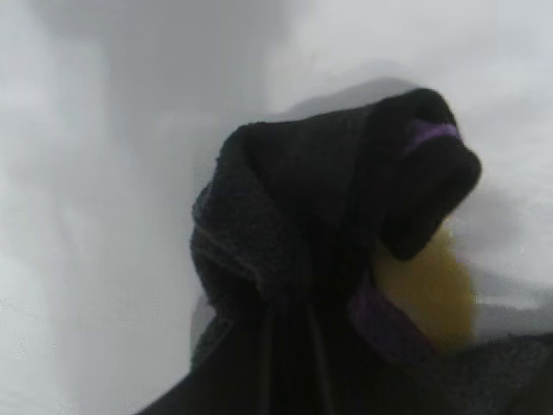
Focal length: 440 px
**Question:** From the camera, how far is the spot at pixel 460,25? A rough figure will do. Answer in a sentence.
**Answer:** The picture puts the spot at pixel 460,25 at a depth of 0.12 meters.

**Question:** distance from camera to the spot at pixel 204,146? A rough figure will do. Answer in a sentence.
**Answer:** The spot at pixel 204,146 sits 0.14 meters from the camera.

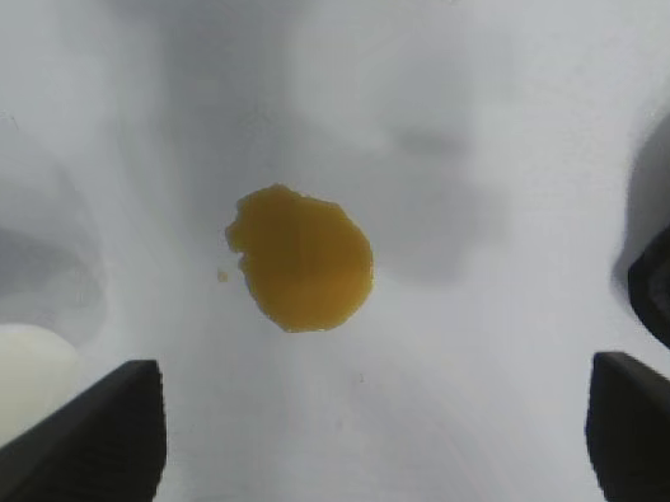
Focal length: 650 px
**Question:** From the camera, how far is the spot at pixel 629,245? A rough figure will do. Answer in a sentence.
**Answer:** The picture puts the spot at pixel 629,245 at a depth of 0.22 meters.

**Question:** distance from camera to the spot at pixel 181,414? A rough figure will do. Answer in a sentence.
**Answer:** The spot at pixel 181,414 sits 0.29 meters from the camera.

